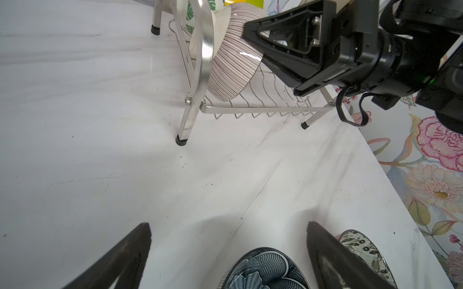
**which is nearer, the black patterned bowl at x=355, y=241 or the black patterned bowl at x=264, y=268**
black patterned bowl at x=264, y=268

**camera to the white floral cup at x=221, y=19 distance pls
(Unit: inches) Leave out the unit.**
6.8

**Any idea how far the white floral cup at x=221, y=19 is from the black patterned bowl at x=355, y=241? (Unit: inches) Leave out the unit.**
13.4

